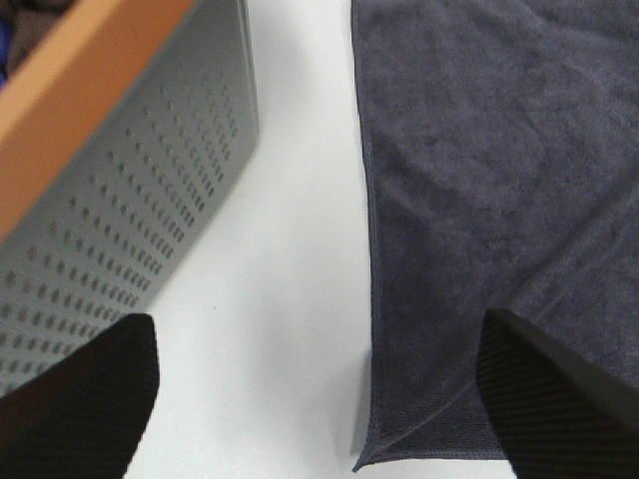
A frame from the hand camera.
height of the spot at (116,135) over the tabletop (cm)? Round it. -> 15
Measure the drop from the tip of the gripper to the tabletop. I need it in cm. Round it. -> 18
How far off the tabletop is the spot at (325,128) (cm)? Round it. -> 0
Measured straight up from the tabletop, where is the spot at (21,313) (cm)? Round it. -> 12
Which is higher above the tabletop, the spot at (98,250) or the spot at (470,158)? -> spot at (98,250)
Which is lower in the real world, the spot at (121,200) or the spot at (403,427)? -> spot at (403,427)
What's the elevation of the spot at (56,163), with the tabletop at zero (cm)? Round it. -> 18
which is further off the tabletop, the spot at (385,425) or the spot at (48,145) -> spot at (48,145)
